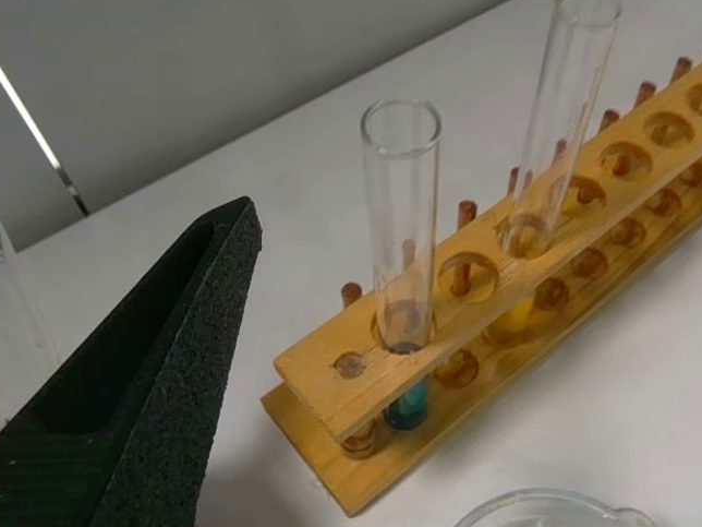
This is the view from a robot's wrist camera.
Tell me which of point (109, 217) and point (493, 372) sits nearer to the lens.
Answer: Point (493, 372) is closer to the camera.
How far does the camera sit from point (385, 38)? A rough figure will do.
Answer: It's 18 in away.
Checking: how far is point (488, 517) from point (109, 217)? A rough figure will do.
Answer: It's about 10 in.
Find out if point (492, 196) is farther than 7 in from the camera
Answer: Yes
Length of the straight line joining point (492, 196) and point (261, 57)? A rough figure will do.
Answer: Around 6 in.
